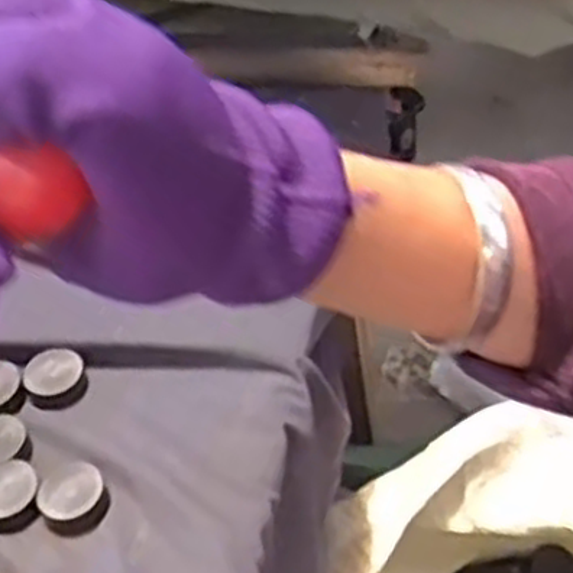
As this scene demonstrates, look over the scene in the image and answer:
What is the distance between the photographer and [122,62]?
0.216 m

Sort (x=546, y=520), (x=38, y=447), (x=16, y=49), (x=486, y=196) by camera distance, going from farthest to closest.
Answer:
(x=546, y=520) > (x=38, y=447) > (x=486, y=196) > (x=16, y=49)

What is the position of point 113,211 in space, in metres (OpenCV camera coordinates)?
(-0.040, -0.018, 0.230)

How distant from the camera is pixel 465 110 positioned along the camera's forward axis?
1478 mm

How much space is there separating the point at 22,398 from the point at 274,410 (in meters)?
0.140

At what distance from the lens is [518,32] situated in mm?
784

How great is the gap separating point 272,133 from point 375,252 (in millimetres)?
52

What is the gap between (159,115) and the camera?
0.716 ft

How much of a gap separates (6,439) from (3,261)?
34.3 centimetres

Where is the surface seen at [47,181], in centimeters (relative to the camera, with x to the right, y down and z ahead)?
(-5.5, -2.4, 22.7)

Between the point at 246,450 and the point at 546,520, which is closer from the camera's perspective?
the point at 246,450

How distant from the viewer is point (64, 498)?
19.93 inches

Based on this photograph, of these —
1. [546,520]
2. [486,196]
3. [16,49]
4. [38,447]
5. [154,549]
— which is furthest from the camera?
[546,520]

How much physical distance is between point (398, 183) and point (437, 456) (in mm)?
438

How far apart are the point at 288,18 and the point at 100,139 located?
2.088ft

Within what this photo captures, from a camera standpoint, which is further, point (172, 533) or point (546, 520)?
point (546, 520)

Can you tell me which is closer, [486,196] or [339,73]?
[486,196]

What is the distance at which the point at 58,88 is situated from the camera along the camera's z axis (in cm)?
20.6

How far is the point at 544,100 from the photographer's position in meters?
1.462

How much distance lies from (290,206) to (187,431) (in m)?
0.302

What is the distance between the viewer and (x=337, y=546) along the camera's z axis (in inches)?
27.56

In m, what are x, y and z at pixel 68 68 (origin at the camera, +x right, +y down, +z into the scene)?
(-0.046, -0.046, 0.208)

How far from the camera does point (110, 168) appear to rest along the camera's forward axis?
21.9 cm
